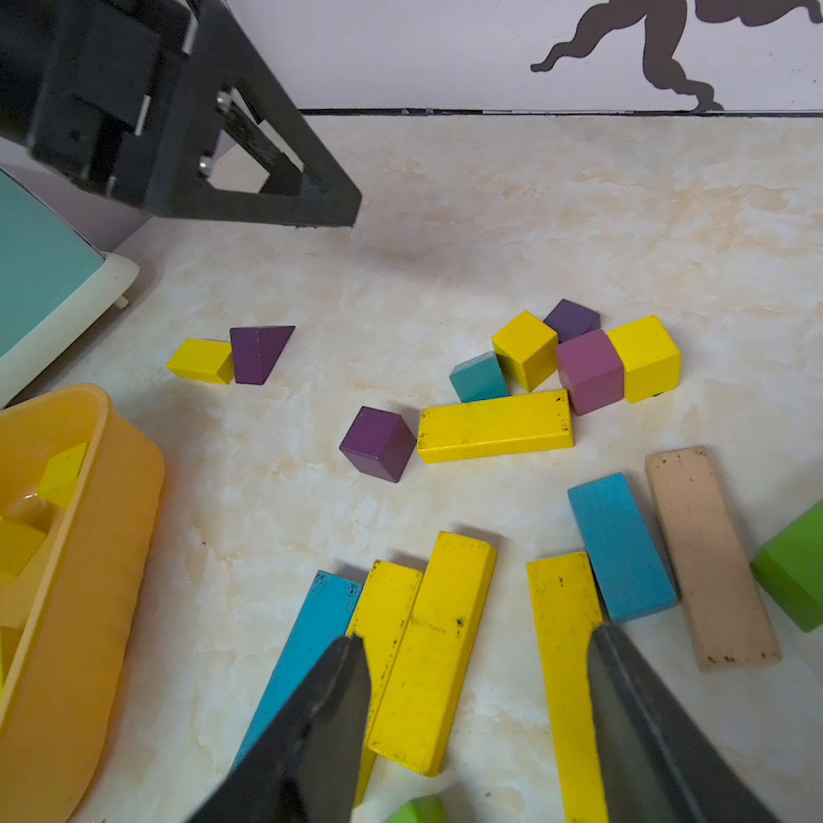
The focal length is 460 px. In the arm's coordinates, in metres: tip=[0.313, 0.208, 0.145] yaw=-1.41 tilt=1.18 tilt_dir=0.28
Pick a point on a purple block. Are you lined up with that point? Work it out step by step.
Purple block: at (377, 444)
Spot straight below the gripper: (553, 731)
Error right in the picture ≈ -0.086 m
Error up in the picture ≈ 0.126 m
Picture right, in the arm's axes = (cos(yaw), sin(yaw)) = (cos(-1.41), sin(-1.41)) = (0.160, -0.987)
Picture up, in the arm's axes = (-sin(yaw), cos(yaw)) = (0.987, 0.160)
Move = error right * picture right + error up * picture up = -0.086 * (0.160, -0.987) + 0.126 * (0.987, 0.160) = (0.111, 0.105) m
Goal = tip + move = (0.313, 0.208) + (0.111, 0.105) = (0.424, 0.313) m
Distance to move = sqrt(0.111^2 + 0.105^2) = 0.153 m
Lined up (within 0.02 m)? 0.153 >= 0.02, so no
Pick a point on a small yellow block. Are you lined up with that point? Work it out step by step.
Small yellow block: at (647, 350)
Spot straight below the gripper: (553, 731)
Error right in the picture ≈ 0.069 m
Error up in the picture ≈ 0.158 m
Picture right, in the arm's axes = (cos(yaw), sin(yaw)) = (cos(-1.41), sin(-1.41)) = (0.160, -0.987)
Picture up, in the arm's axes = (-sin(yaw), cos(yaw)) = (0.987, 0.160)
Move = error right * picture right + error up * picture up = 0.069 * (0.160, -0.987) + 0.158 * (0.987, 0.160) = (0.167, -0.043) m
Goal = tip + move = (0.313, 0.208) + (0.167, -0.043) = (0.480, 0.165) m
Distance to move = sqrt(0.167^2 + (-0.043)^2) = 0.172 m
Lined up (within 0.02 m)? 0.172 >= 0.02, so no
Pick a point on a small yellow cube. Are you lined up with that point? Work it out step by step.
Small yellow cube: at (523, 341)
Spot straight below the gripper: (553, 731)
Error right in the picture ≈ 0.002 m
Error up in the picture ≈ 0.181 m
Picture right, in the arm's axes = (cos(yaw), sin(yaw)) = (cos(-1.41), sin(-1.41)) = (0.160, -0.987)
Picture up, in the arm's axes = (-sin(yaw), cos(yaw)) = (0.987, 0.160)
Move = error right * picture right + error up * picture up = 0.002 * (0.160, -0.987) + 0.181 * (0.987, 0.160) = (0.179, 0.027) m
Goal = tip + move = (0.313, 0.208) + (0.179, 0.027) = (0.492, 0.235) m
Distance to move = sqrt(0.179^2 + 0.027^2) = 0.181 m
Lined up (within 0.02 m)? 0.181 >= 0.02, so no
